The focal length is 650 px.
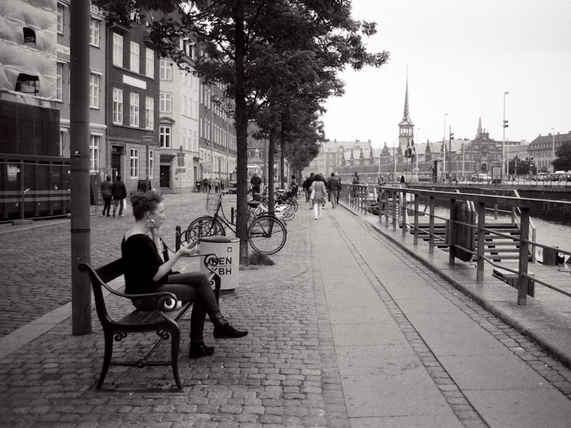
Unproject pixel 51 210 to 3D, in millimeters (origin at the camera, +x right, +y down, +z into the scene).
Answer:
(-8337, -139, 23197)

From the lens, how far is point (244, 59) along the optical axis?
1401cm

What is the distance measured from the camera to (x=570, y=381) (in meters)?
4.77

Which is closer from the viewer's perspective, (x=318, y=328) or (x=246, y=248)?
(x=318, y=328)

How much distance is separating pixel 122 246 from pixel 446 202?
119ft

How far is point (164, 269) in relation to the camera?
5.02 metres

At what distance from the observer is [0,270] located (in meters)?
10.6

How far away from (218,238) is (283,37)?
15.6ft

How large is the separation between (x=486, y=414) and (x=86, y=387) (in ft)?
9.11

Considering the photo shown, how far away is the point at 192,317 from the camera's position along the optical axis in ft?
18.0

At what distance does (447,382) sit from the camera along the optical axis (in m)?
4.82

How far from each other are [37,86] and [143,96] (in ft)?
70.9

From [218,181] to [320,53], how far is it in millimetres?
42931

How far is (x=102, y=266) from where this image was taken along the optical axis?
502 centimetres

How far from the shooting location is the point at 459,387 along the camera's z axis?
15.4 feet

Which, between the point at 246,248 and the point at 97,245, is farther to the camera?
the point at 97,245

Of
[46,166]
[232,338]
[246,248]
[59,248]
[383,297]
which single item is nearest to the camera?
[232,338]

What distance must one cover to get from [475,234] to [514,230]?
5937 millimetres

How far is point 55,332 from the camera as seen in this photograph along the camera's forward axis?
635 centimetres

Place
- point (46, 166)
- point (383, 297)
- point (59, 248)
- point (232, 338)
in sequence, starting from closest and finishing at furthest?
1. point (232, 338)
2. point (383, 297)
3. point (59, 248)
4. point (46, 166)

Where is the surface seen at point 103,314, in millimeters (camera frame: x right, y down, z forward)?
(-1289, 710, 4601)

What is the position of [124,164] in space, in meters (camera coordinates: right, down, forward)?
(-10.55, -3.21, 42.46)

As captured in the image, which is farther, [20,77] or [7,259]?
[20,77]
